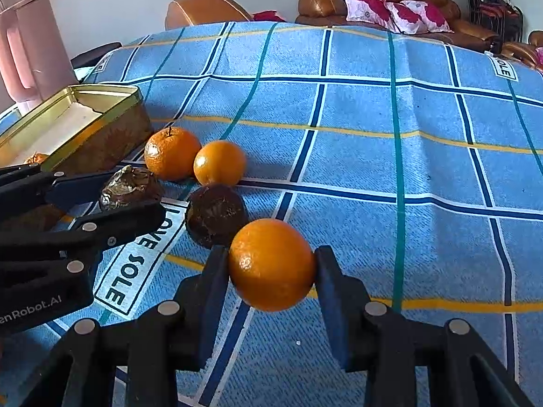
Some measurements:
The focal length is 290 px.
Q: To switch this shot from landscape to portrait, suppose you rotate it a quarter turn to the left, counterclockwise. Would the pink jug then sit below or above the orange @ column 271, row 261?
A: Below.
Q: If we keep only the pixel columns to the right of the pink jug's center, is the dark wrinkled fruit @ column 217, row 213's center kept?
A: Yes.
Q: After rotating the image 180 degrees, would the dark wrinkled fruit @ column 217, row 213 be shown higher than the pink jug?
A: Yes.
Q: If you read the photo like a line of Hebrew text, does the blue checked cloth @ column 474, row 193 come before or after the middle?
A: Before.
